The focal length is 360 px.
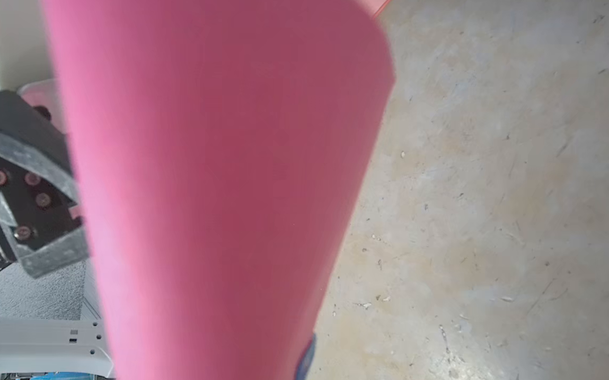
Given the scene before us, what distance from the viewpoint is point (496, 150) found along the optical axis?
0.225m

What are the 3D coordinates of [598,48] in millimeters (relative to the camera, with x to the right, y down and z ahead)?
(133, -61, 194)

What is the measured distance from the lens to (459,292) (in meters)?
0.230

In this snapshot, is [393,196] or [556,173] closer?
[556,173]

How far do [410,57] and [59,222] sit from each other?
0.261m

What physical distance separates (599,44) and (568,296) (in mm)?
111

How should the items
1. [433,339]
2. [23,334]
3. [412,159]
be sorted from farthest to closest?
[23,334] > [412,159] > [433,339]

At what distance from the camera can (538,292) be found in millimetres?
196

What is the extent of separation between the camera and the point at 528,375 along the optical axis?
0.635 feet

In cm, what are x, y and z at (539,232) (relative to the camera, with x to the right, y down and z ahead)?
(11.6, 2.1, 20.1)

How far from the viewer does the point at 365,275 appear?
0.295 meters

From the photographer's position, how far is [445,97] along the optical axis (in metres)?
0.259

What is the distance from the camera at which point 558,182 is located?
0.198 m

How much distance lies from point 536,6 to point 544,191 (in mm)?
95

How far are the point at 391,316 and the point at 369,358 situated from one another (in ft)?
0.129

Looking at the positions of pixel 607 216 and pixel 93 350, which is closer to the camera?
pixel 607 216

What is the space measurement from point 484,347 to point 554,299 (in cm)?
4.4

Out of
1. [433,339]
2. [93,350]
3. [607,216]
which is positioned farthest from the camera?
[93,350]

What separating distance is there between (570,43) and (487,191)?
0.076 m

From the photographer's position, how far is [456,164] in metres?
0.244

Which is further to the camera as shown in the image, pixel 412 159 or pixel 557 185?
pixel 412 159

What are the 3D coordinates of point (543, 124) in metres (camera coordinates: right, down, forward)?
(0.119, -0.031, 0.208)

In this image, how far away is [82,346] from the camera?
15.63 inches
